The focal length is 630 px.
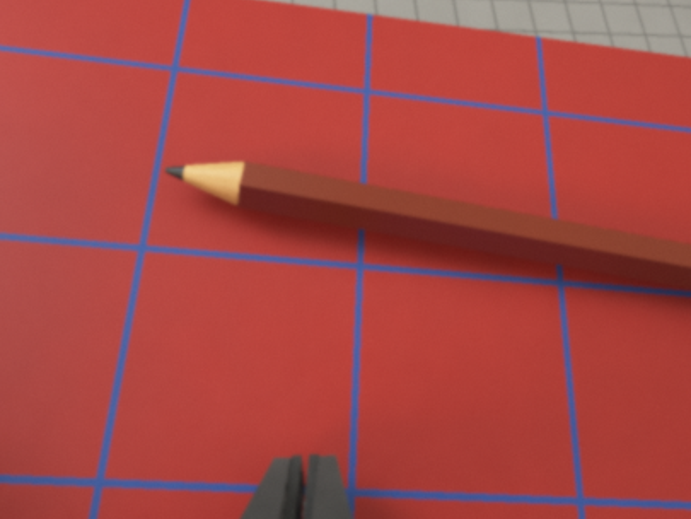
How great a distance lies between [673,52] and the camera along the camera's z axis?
15.6cm

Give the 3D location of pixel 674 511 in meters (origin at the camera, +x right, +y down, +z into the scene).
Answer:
(0.060, 0.046, 0.115)

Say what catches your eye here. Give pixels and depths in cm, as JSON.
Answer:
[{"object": "pencil", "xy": [524, 236], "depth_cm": 12.1}]

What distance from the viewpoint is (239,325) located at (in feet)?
0.387

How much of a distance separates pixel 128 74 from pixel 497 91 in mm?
81

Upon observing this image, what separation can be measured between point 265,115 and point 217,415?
6.3 centimetres

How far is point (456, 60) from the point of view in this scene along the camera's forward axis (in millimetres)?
146

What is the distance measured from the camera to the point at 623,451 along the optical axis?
118mm

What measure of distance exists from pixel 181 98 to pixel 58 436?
70 mm

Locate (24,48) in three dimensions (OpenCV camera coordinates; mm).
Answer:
(-67, -44, 134)

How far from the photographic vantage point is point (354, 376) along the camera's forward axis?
117 mm

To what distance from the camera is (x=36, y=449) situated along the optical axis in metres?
0.106

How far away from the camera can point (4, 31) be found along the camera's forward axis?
135 millimetres

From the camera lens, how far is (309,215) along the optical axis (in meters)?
0.121
